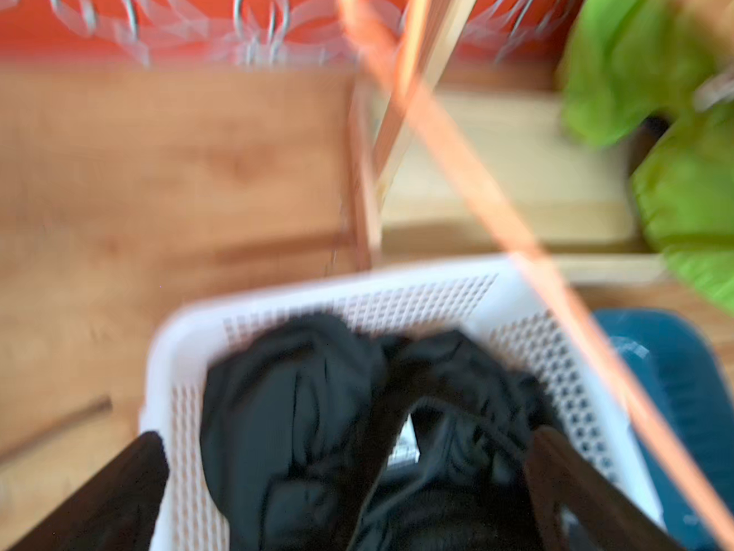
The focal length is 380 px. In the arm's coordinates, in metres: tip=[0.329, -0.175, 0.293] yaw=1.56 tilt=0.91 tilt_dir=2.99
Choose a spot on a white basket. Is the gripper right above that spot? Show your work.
White basket: at (173, 354)
Going straight down, the gripper lands at: (294, 429)
Error right in the picture ≈ -0.092 m
Error up in the picture ≈ 0.047 m
Picture right, in the arm's axes = (cos(yaw), sin(yaw)) = (cos(1.56), sin(1.56)) = (0.011, 1.000)
Picture up, in the arm's axes = (-sin(yaw), cos(yaw)) = (-1.000, 0.011)
Move = error right × picture right + error up × picture up = -0.092 × (0.011, 1.000) + 0.047 × (-1.000, 0.011) = (-0.048, -0.091) m
Goal = tip + move = (0.329, -0.175) + (-0.048, -0.091) = (0.281, -0.266) m
Distance to move = √((-0.048)² + (-0.091)²) = 0.103 m
Lined up (within 0.02 m)? 0.103 ≥ 0.02, so no
